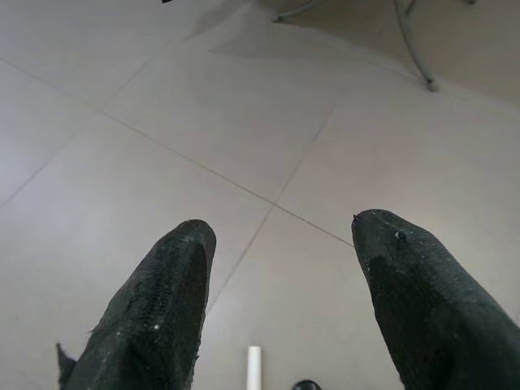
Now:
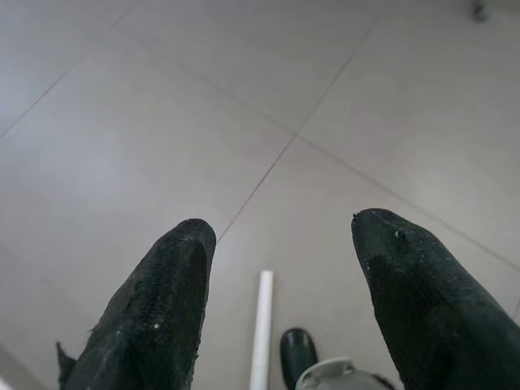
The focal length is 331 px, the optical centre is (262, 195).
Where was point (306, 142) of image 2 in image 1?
[283, 209]
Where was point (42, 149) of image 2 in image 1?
out of view
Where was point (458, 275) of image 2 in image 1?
on the gripper
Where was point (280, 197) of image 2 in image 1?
[262, 265]
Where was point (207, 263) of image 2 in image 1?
on the gripper
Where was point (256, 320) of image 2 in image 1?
out of view
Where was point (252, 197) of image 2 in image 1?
[234, 269]
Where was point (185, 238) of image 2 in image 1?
on the gripper
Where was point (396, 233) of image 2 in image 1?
on the gripper
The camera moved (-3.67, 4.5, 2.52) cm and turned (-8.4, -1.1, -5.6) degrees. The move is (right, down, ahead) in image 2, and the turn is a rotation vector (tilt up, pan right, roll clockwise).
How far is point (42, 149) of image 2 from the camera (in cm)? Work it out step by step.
Same point in image 1: out of view, so can't triangulate
Estimated depth ~ 81.7 cm
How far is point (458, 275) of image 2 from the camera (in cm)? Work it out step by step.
Same point in image 1: it moves with the camera, so can't triangulate
Estimated depth ~ 6.3 cm
